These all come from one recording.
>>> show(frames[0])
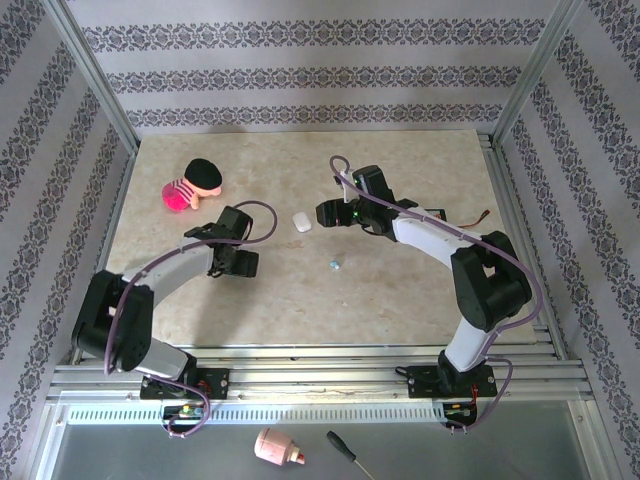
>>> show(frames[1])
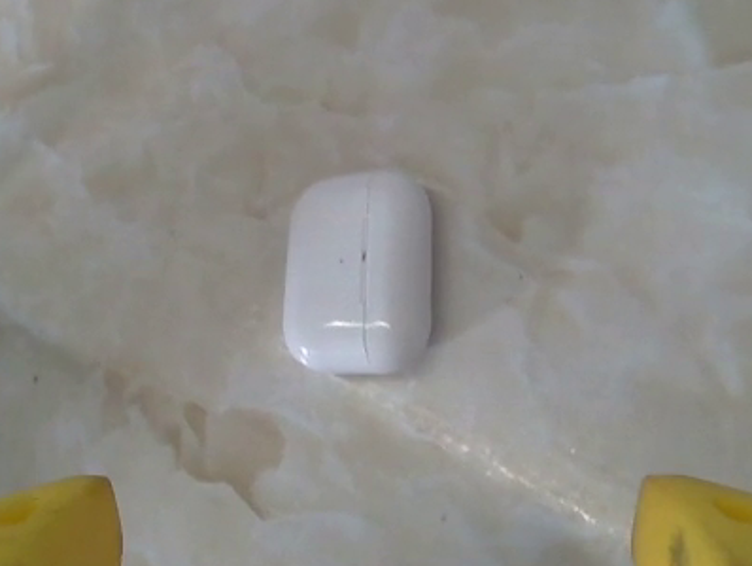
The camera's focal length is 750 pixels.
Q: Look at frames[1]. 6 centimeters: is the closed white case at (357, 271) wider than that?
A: No
